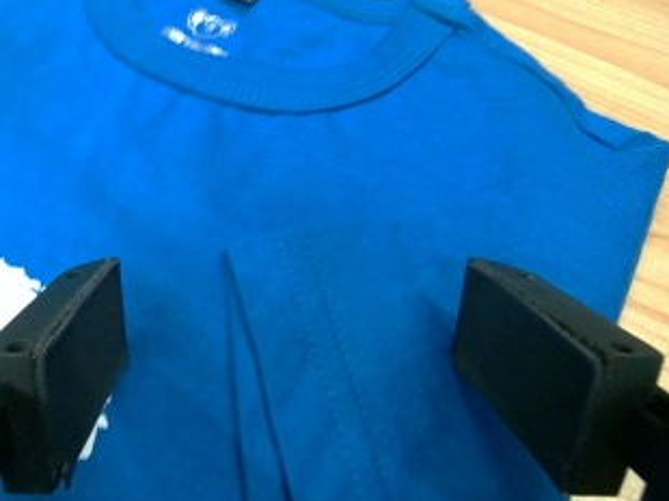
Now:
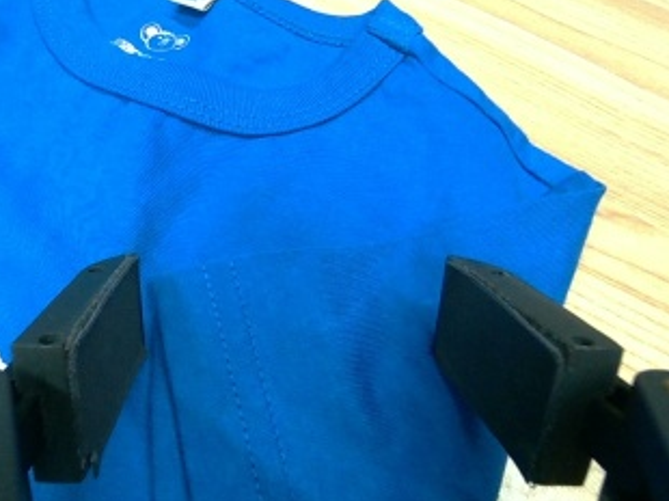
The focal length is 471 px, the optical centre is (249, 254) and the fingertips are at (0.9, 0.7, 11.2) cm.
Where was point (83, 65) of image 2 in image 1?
[135, 55]
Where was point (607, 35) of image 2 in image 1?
[636, 34]
